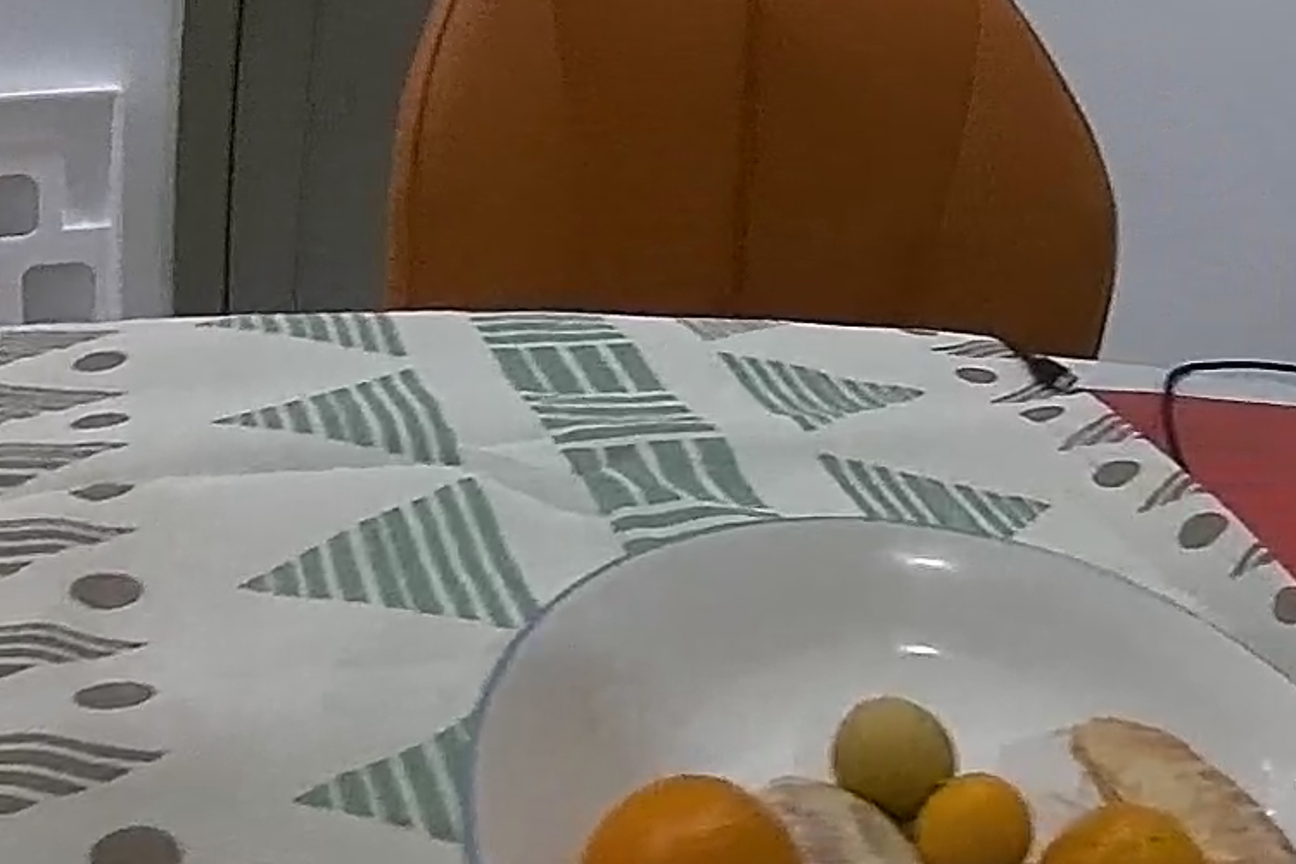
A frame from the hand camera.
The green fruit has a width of 0.025 m.
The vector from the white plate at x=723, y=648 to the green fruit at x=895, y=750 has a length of 0.046 m.
